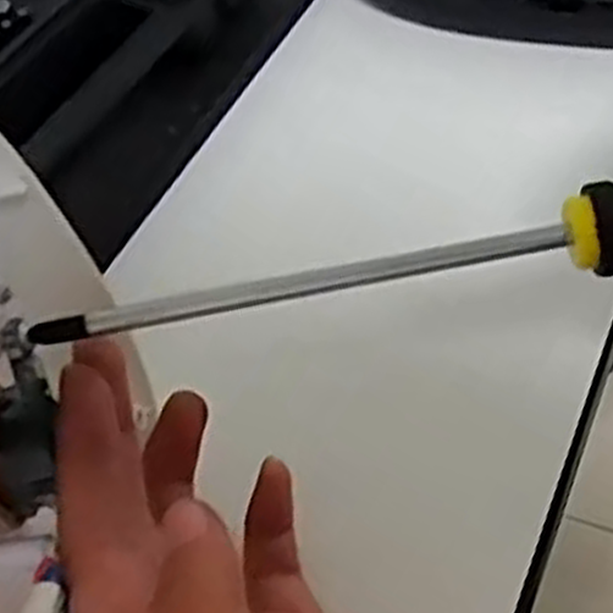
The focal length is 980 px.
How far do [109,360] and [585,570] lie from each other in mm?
941

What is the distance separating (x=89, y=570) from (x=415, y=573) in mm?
107

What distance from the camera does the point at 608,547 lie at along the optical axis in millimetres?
1034

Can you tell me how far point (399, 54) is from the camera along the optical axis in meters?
0.40

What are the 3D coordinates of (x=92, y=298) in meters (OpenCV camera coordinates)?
(-0.053, -0.002, 0.262)

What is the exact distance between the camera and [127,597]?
8.48 inches

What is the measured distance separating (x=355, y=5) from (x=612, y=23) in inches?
4.18

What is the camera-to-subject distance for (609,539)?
3.368 ft

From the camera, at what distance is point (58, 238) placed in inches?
10.00

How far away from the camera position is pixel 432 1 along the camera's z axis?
15.96 inches

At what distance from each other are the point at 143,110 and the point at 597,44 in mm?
177

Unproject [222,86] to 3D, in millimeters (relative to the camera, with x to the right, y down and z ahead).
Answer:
(-30, -83, 386)

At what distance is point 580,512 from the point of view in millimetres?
1027

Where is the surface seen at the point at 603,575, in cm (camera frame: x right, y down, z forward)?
(33.1, 30.2, 105.6)

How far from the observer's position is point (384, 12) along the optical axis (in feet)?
1.33

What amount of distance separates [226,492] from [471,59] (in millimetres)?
198

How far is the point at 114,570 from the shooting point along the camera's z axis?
0.718 ft
